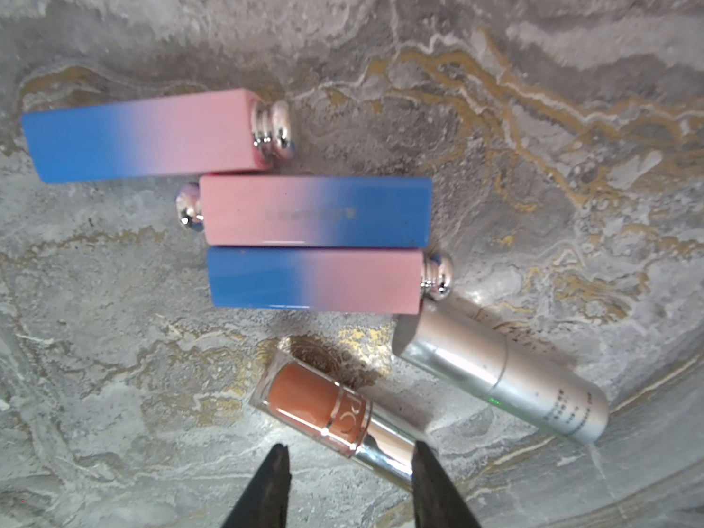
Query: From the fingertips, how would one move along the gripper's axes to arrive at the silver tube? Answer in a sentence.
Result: Move the gripper 5.1 cm to the right, 1.4 cm up and 2.0 cm forward.
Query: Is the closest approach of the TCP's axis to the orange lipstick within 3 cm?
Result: Yes
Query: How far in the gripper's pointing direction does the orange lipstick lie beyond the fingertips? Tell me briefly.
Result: Roughly 2.4 cm ahead of the tips.
